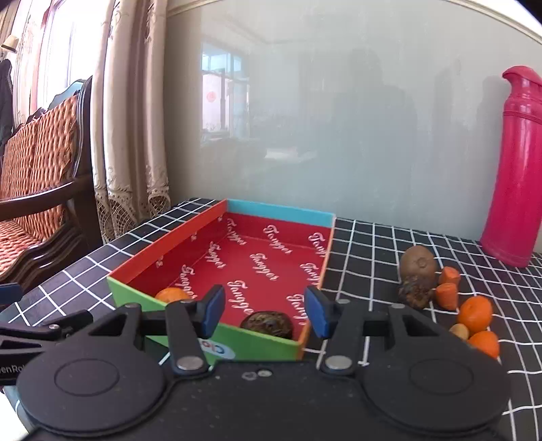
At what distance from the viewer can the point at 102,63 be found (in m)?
0.441

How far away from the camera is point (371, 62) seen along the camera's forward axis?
1.332 feet

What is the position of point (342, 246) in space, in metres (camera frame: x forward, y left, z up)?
(0.397, -0.125, -0.025)

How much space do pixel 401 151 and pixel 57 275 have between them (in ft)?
2.158

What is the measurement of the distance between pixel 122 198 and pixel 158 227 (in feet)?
0.726

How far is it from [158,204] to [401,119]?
625 millimetres

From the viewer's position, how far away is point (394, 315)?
78 mm

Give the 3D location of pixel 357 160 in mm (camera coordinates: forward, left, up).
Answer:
(496, -196, 148)

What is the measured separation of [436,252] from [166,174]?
65.1cm

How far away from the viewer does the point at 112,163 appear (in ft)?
1.739

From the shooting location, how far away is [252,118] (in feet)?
1.795

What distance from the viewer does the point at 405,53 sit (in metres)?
0.367

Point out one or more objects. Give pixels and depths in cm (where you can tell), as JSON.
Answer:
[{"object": "small tan fruit", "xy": [459, 330]}, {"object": "colourful box", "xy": [217, 338]}, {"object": "dark round fruit", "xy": [268, 324]}, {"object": "kiwi", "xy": [418, 263], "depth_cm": 25.3}, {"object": "dark wrinkled fruit", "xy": [415, 292], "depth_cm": 23.2}, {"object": "pink thermos", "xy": [513, 170]}]

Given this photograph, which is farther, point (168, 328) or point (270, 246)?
point (270, 246)

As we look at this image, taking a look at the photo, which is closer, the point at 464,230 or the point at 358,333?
the point at 358,333

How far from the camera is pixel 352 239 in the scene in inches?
16.51

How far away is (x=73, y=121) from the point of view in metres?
0.569
